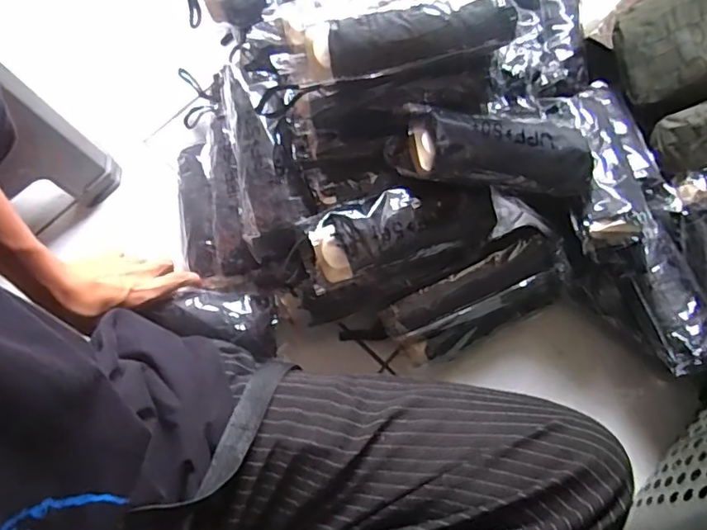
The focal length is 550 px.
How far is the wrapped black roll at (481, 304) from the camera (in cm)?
56.0
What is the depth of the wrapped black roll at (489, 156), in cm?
49.2
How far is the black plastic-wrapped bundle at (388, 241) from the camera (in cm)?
51.1
